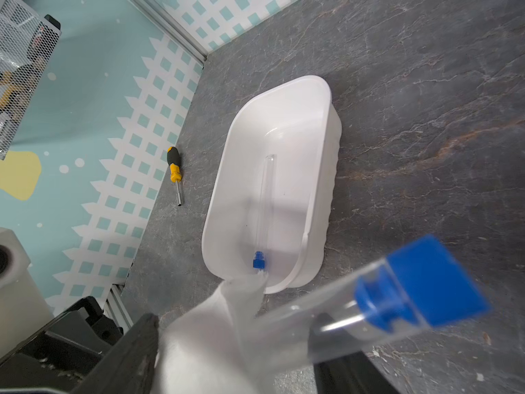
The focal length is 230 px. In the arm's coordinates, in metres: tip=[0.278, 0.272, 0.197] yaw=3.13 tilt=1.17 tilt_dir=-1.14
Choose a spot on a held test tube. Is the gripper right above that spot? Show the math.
Held test tube: at (327, 314)
Where the gripper would land: (378, 338)
Offset right in the image ≈ 0.040 m (measured in the arm's xy plane; from this camera angle, the point appears left of the landing spot)
Offset up in the image ≈ 0.003 m
Image right, in the arm's axes = (cos(yaw), sin(yaw)) = (cos(3.13), sin(3.13)) = (-1.000, 0.012)
Image up, in the arm's axes = (-sin(yaw), cos(yaw)) = (-0.012, -1.000)
Move = offset right × image right + offset up × image up = 0.040 × (-1.000, 0.012) + 0.003 × (-0.012, -1.000) = (-0.040, -0.003) m
Goal = tip + move = (0.278, 0.272) + (-0.040, -0.003) = (0.238, 0.269) m
Distance to move = √((-0.040)² + (-0.003)²) = 0.040 m
Lined up (within 0.02 m)? 0.040 ≥ 0.02, so no
